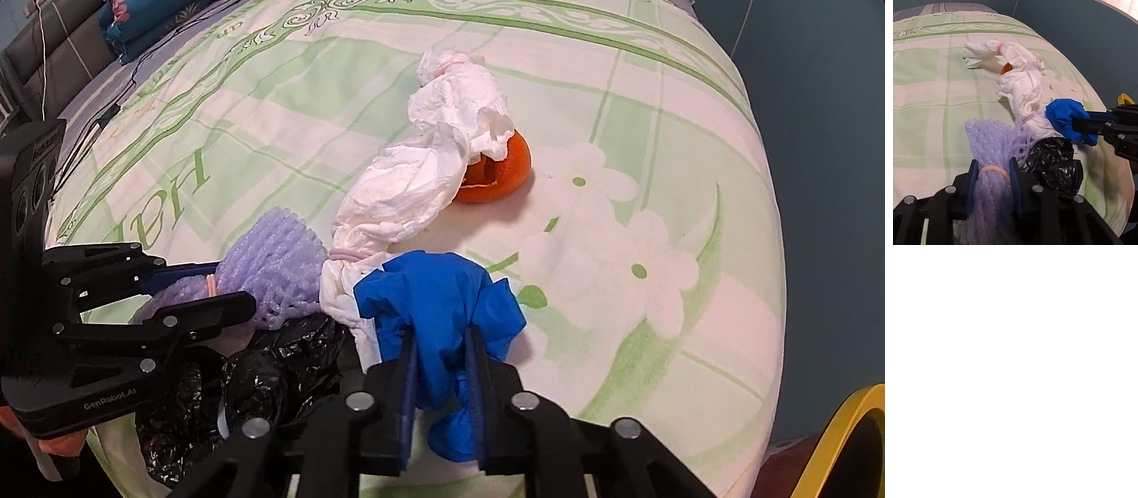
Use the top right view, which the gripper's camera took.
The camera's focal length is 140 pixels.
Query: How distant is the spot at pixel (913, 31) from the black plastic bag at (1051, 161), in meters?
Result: 0.486
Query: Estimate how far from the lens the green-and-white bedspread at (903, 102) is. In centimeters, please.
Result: 13.8
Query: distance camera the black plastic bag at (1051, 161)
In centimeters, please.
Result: 12.6
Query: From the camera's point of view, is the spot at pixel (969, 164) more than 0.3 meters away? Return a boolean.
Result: False
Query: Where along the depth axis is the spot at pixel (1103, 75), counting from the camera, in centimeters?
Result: 59.4
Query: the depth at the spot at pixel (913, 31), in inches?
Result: 10.4
